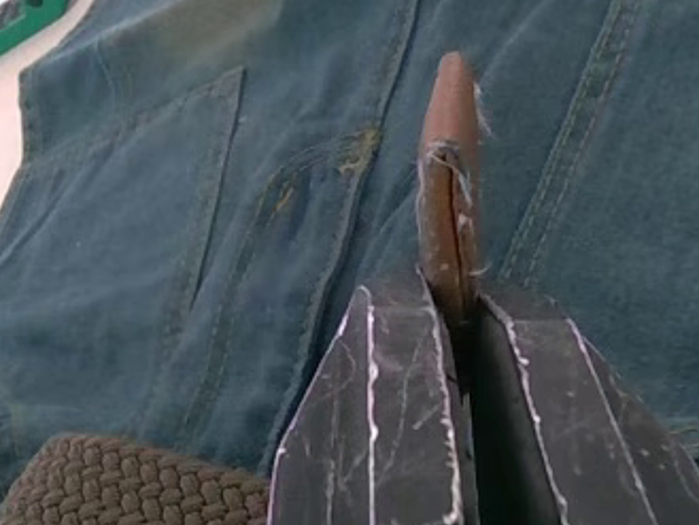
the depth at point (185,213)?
32.7 centimetres
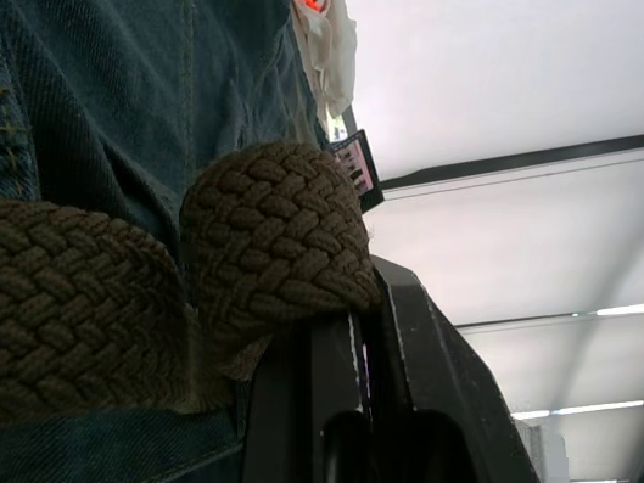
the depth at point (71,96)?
12.4 centimetres
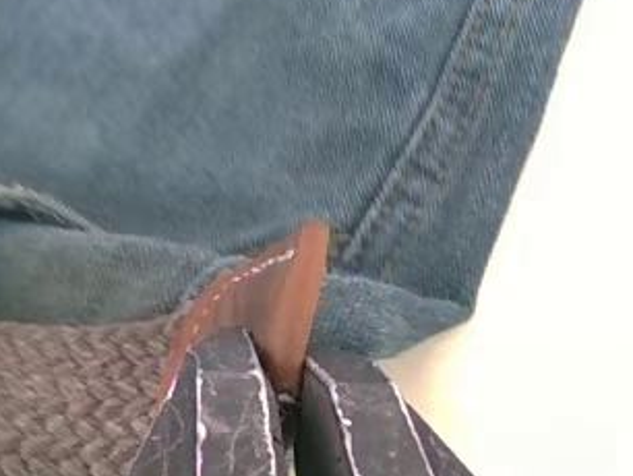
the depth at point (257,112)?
19.0 centimetres
